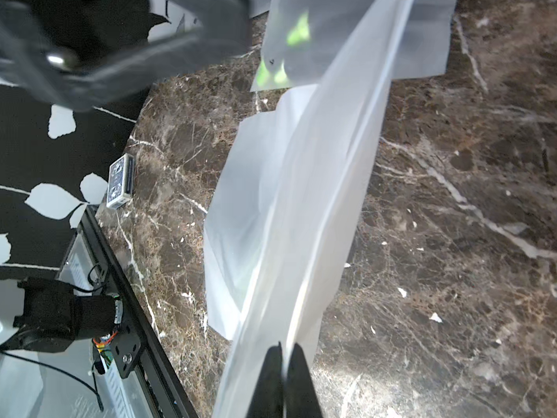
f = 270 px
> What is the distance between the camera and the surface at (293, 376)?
7.7 centimeters
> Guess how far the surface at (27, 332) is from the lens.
34.1 centimeters
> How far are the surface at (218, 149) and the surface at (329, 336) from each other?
28.0 centimeters
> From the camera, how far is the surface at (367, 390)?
22.4 centimeters
